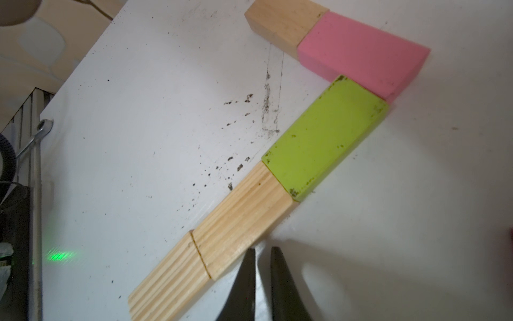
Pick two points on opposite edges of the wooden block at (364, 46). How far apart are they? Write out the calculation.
Actual size ≈ 3.1 cm
Opposite edges: (352, 79), (372, 26)
Size in pixels = √((372 − 352)² + (79 − 26)²) = 57 px
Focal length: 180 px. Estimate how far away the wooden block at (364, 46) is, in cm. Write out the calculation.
Distance from the camera = focal length × actual size ÷ size in pixels = 180 × 3.1 ÷ 57 = 9.8 cm
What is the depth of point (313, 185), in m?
0.09
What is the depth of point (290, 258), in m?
0.10
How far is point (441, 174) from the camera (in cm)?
8.0
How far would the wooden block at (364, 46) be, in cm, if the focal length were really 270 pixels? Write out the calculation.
Distance from the camera = focal length × actual size ÷ size in pixels = 270 × 3.1 ÷ 57 = 14.7 cm
